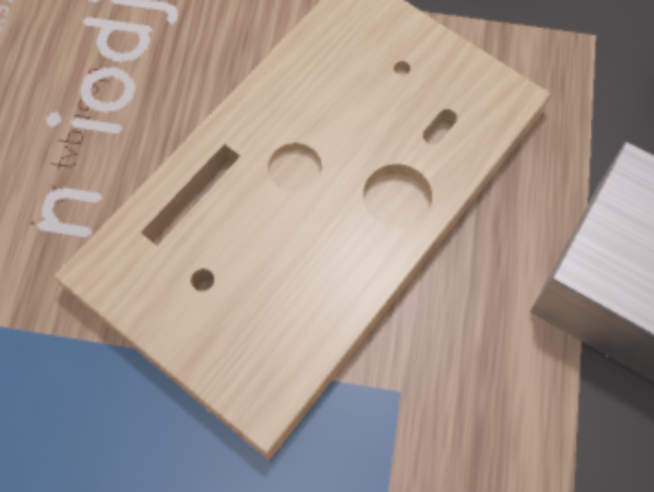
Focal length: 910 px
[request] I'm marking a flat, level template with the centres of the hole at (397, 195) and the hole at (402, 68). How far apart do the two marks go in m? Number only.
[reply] 0.05
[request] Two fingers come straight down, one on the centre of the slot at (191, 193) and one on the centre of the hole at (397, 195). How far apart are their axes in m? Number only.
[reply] 0.07
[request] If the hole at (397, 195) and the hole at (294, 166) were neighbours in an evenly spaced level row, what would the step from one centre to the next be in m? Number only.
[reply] 0.03
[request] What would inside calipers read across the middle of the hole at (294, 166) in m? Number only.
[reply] 0.02
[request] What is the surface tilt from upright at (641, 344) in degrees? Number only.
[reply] 0
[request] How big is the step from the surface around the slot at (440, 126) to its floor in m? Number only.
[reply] 0.01
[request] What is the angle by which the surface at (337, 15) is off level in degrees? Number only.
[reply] 0
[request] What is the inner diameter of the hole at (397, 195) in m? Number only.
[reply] 0.02
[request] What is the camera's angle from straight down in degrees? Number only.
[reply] 21
